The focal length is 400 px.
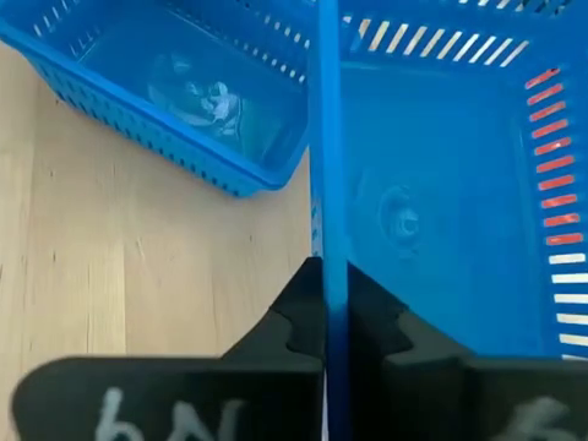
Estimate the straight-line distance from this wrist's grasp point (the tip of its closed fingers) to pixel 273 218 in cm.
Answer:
13.9

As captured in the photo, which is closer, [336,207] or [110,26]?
[336,207]

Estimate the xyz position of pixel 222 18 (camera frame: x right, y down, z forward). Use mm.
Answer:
(-48, -135, 262)

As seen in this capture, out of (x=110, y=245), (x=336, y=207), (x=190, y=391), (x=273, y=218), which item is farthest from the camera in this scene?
(x=273, y=218)

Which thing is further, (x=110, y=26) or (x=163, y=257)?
(x=110, y=26)

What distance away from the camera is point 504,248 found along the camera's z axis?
19.0cm

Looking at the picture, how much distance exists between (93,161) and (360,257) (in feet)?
0.53

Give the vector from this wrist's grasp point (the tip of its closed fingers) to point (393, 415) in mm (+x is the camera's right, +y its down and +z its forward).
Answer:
(7, 9, -55)

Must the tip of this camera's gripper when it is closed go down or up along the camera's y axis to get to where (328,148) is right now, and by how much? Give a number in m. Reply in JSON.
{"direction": "up", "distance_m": 0.035}

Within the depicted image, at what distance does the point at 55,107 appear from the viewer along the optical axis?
0.23 m

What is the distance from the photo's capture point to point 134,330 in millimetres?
199

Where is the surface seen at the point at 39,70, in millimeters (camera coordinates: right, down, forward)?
(-129, -76, 195)

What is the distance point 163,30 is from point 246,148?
0.10 meters

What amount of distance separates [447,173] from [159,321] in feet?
0.54

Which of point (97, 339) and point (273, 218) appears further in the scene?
point (273, 218)

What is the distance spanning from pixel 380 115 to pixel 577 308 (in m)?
0.12

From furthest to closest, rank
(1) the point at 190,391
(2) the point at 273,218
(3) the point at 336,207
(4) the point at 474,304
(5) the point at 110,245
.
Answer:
(2) the point at 273,218
(5) the point at 110,245
(4) the point at 474,304
(3) the point at 336,207
(1) the point at 190,391

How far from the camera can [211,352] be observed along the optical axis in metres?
0.21

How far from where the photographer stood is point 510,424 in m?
0.04

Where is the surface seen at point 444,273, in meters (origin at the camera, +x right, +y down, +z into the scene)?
(0.067, 0.024, 0.179)

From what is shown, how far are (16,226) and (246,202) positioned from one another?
0.12 m

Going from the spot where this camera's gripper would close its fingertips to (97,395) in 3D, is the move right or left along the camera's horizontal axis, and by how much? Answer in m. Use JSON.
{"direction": "left", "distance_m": 0.024}

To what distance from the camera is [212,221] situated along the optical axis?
233 millimetres

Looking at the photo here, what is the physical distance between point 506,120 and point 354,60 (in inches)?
3.34

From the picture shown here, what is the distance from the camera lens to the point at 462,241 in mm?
185

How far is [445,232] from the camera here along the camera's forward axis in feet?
0.60

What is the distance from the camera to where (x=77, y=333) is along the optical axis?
0.19 meters
